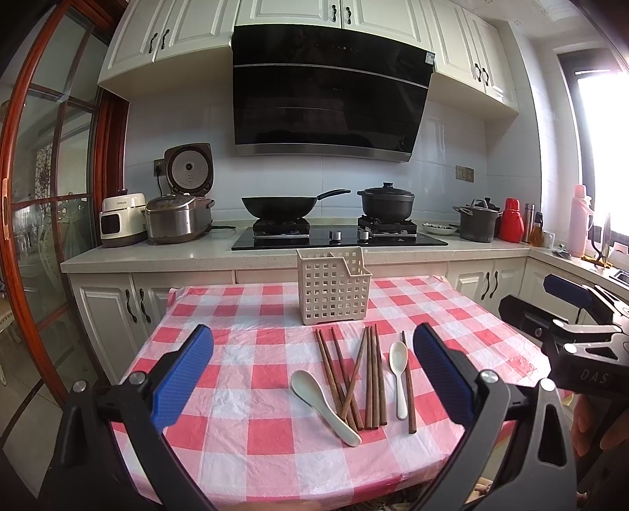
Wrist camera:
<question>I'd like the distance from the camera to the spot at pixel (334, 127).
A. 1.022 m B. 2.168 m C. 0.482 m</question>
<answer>A</answer>
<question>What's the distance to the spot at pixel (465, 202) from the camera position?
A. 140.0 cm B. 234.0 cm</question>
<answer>A</answer>
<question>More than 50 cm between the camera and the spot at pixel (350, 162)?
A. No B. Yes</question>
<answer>B</answer>
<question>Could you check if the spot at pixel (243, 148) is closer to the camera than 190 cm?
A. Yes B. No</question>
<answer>A</answer>
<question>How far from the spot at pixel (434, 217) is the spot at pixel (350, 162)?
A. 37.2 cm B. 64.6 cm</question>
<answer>B</answer>
